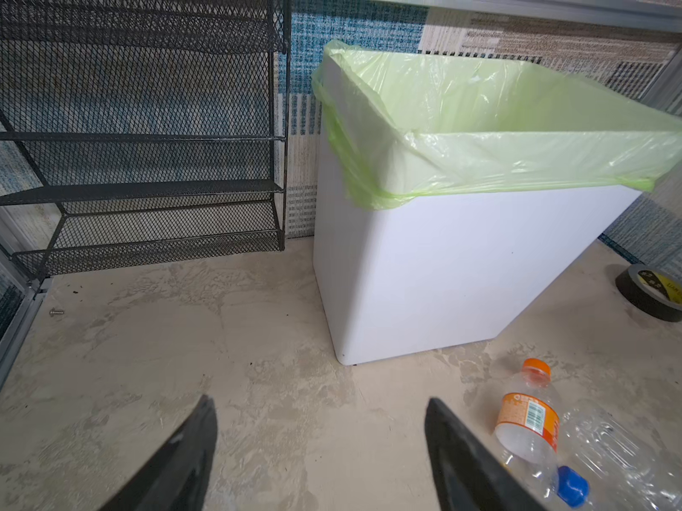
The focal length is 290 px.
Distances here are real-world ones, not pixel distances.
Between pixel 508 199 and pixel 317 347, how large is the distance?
298mm

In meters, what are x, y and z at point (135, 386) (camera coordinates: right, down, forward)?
(-0.260, 0.154, 0.347)

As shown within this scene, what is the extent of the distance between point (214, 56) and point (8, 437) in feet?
1.575

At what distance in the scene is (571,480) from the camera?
1.052 feet

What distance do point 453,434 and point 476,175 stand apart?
181mm

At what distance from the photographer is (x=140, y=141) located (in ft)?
1.212

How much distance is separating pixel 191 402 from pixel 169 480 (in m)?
0.340

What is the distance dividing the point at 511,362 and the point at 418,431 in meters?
0.190

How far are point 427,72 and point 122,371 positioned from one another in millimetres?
530

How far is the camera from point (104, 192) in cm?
37.8

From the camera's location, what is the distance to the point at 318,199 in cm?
42.2

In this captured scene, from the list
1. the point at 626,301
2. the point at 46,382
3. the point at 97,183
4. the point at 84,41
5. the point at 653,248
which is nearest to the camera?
the point at 84,41

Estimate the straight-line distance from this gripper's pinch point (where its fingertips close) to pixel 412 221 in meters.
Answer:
0.168

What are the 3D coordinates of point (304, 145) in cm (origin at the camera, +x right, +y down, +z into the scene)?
(-6.5, -17.7, 48.4)

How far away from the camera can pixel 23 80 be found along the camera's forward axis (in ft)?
0.999

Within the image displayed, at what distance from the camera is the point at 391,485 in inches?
12.84

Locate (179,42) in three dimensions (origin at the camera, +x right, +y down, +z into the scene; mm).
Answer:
(-186, -229, 309)

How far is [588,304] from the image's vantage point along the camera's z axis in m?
0.563

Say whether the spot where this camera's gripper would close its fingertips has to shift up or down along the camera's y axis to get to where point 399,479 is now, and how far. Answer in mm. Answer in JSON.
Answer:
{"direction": "down", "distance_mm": 185}

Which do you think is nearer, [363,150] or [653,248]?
[363,150]

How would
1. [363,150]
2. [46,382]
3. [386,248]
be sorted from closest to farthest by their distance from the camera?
[363,150] < [386,248] < [46,382]

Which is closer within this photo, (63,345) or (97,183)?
(63,345)

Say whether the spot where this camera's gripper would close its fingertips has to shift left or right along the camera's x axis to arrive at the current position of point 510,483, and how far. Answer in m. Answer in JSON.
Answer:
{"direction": "right", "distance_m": 0.044}

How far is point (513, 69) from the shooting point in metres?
0.390

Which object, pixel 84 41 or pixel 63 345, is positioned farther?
pixel 63 345

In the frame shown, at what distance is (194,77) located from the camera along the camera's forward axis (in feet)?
1.201

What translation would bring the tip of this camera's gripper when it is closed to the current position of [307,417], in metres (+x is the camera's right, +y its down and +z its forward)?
(-0.035, 0.139, 0.261)
